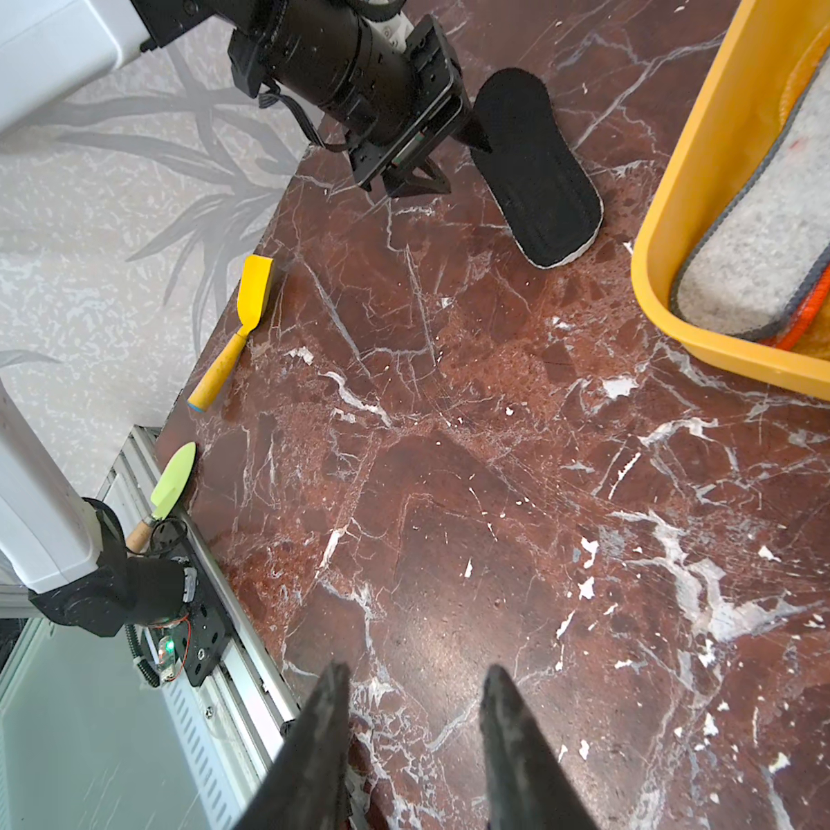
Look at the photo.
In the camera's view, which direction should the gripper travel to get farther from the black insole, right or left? Left
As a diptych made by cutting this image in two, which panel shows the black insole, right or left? Right
